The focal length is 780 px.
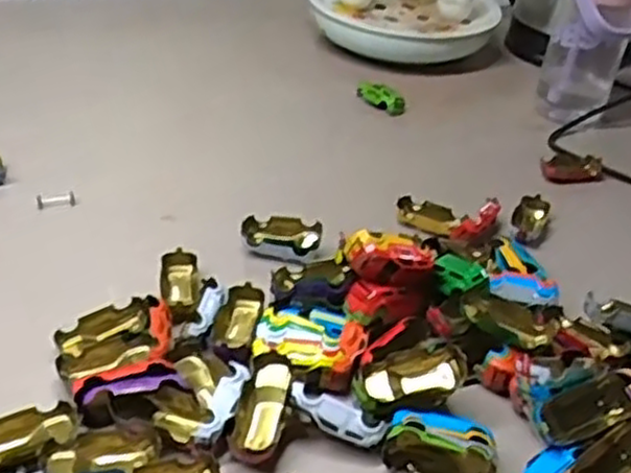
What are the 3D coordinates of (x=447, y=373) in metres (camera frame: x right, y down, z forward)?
(0.085, 0.088, 0.496)

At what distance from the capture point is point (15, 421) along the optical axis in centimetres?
45.8

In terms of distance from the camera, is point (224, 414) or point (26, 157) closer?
point (224, 414)

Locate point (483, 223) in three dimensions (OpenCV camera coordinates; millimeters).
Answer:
(143, -11, 659)

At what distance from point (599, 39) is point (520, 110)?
0.122m

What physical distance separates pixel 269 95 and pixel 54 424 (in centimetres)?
47.3

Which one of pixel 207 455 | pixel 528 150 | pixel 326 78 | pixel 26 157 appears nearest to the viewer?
pixel 207 455

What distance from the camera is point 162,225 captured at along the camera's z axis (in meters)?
0.647

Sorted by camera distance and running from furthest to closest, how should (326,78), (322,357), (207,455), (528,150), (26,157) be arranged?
(326,78) > (528,150) > (26,157) > (322,357) > (207,455)

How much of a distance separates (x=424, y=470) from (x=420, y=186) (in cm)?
31.5

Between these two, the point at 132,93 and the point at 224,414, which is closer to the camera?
the point at 224,414

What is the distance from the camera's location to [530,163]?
77.7 cm

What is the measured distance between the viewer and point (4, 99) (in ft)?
2.552

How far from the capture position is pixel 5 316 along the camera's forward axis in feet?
1.789

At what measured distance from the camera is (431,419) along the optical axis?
0.471 meters

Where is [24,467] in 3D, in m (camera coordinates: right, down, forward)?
(-0.163, 0.130, 0.436)

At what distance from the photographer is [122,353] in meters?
0.520

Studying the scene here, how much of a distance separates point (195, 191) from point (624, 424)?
0.396 meters

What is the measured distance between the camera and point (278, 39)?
101.3cm

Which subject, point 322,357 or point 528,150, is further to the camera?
point 528,150

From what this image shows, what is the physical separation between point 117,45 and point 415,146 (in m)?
0.378

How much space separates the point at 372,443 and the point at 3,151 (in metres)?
0.447

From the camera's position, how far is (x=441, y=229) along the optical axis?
66.9 centimetres
